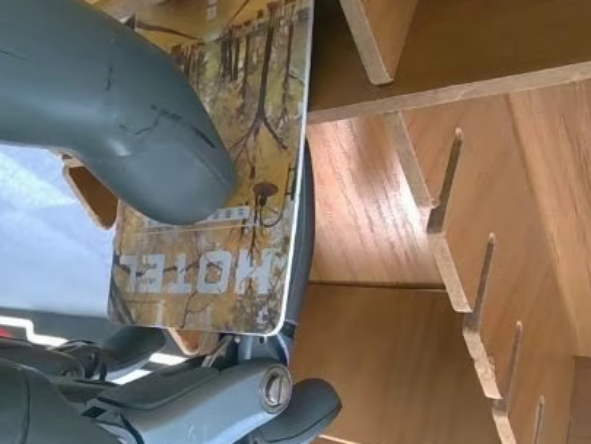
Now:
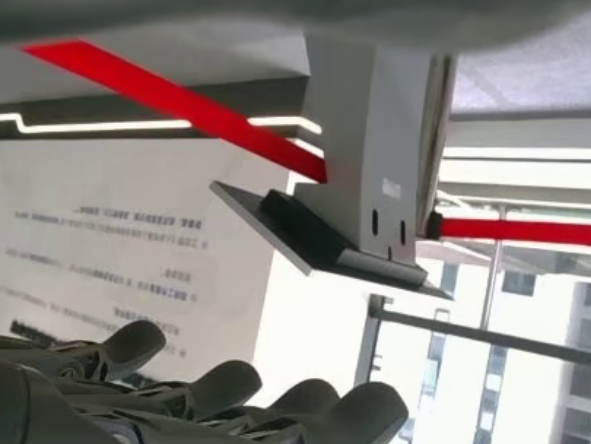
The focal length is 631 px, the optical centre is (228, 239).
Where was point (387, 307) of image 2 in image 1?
out of view
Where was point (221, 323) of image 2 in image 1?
out of view
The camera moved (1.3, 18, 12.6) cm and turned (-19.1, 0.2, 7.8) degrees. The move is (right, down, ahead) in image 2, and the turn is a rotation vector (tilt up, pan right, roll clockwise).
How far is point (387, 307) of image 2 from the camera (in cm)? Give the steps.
Match in image 1: out of view, so can't triangulate
Depth by eye ≈ 379.0 cm
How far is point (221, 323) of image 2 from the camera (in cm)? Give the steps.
Match in image 1: out of view, so can't triangulate
Depth by eye ≈ 318.2 cm
